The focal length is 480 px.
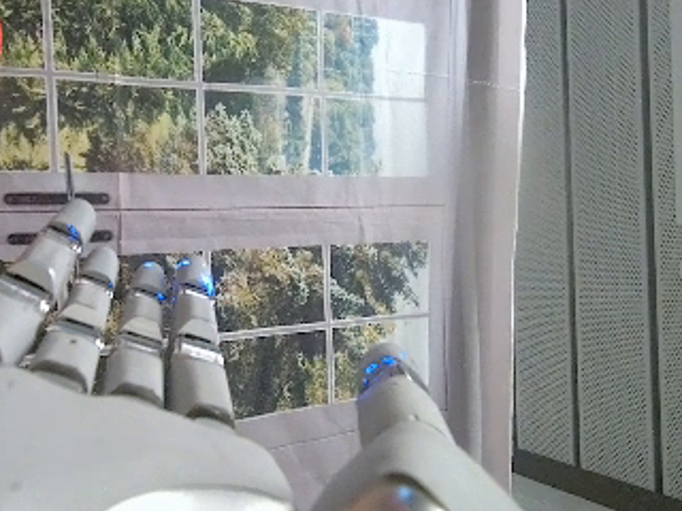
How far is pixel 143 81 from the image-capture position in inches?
23.43

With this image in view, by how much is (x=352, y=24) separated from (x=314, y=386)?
494 mm

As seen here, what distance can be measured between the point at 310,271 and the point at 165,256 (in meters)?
0.215

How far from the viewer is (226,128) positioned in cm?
64.9

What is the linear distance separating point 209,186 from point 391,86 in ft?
1.026

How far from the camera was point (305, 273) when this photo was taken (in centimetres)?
70.9

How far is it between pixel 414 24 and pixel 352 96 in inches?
5.69

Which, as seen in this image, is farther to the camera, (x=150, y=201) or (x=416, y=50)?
(x=416, y=50)

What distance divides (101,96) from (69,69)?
1.93 inches

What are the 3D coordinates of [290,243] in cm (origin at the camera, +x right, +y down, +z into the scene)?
(-7.7, -1.5, 69.7)

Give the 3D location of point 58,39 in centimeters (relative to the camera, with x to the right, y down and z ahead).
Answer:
(-35.3, -25.4, 54.5)

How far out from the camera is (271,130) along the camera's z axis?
680 millimetres

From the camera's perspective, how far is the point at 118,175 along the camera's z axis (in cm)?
58.0

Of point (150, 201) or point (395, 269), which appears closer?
point (150, 201)

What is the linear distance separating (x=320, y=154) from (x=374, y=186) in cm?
9.7

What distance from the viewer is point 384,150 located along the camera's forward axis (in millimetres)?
766

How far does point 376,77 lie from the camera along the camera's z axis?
0.756 metres

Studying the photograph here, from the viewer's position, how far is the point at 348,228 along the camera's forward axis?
0.741m

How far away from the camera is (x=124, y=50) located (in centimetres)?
58.3

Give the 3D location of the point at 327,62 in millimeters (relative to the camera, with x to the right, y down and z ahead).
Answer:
(-27, -256, 717)
